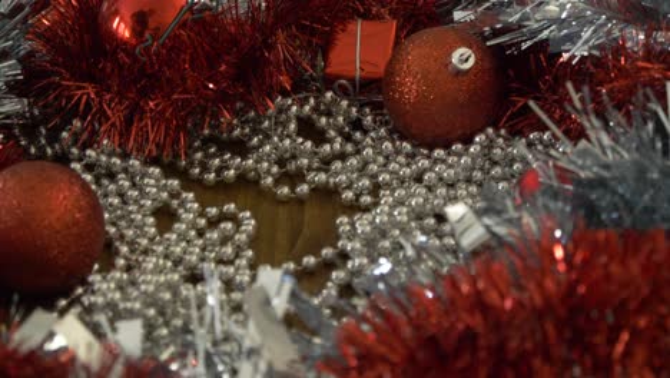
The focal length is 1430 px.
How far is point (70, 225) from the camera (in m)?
0.621
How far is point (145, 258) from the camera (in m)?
0.661
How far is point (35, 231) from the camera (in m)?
0.614
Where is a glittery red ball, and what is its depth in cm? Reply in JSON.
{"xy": [443, 86], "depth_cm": 70.7}
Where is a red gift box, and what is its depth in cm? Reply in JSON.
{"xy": [361, 50], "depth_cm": 75.3}
